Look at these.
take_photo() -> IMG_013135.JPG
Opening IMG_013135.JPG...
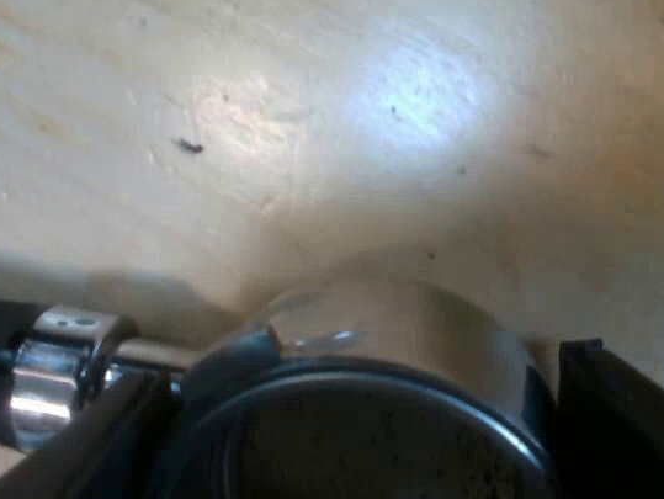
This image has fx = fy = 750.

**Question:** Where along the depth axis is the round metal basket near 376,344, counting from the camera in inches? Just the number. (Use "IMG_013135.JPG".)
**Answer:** 3.8

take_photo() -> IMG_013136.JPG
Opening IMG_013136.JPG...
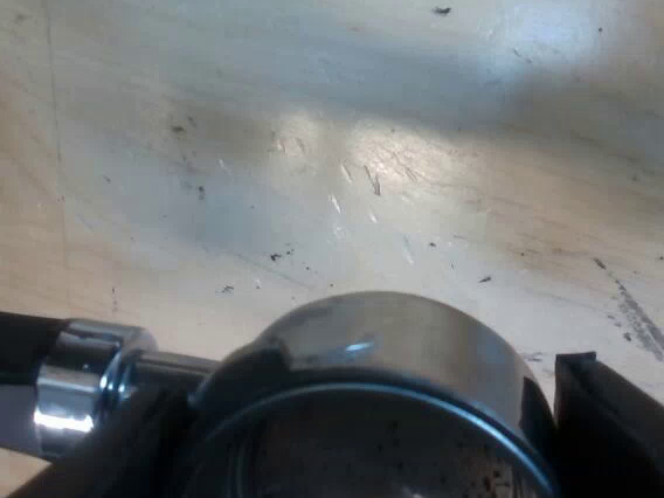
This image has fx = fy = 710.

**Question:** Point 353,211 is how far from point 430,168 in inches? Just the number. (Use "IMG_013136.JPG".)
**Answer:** 1.2

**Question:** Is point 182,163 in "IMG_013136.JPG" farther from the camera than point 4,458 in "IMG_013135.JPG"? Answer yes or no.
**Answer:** Yes

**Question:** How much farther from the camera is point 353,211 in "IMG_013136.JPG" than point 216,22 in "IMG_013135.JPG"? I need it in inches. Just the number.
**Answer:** 4.9

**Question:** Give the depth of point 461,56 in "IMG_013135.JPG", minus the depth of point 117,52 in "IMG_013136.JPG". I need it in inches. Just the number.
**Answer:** -5.8

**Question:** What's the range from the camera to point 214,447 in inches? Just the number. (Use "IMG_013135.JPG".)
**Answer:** 4.3

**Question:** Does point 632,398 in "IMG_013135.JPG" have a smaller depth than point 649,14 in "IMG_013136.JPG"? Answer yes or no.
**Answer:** Yes

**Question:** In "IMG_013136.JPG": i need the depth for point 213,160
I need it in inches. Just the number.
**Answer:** 10.2

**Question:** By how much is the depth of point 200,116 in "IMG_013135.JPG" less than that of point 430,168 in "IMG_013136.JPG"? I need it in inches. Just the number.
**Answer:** 4.1

